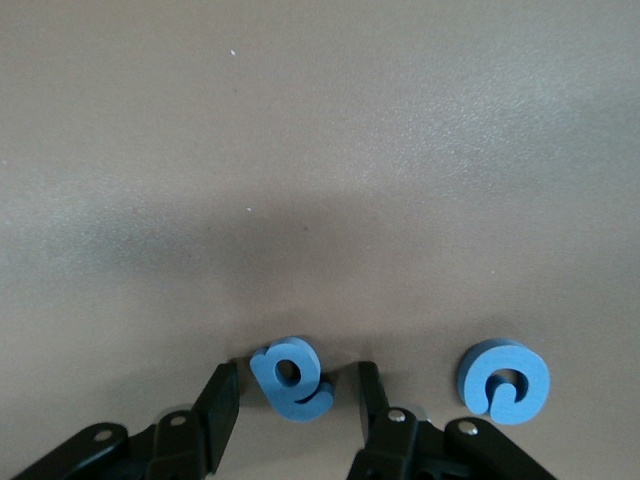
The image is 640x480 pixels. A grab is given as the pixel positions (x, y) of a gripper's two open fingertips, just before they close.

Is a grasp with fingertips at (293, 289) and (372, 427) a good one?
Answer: No

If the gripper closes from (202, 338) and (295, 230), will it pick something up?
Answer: No

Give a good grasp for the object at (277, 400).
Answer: [[244, 400], [347, 352]]

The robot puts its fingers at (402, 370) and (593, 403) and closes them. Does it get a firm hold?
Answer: Yes

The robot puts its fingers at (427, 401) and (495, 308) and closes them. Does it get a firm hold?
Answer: No

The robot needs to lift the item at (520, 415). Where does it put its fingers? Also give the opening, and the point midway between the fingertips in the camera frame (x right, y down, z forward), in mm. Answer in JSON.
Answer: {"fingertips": [[444, 420], [557, 334]], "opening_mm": 56, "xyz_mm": [70, 54, 151]}

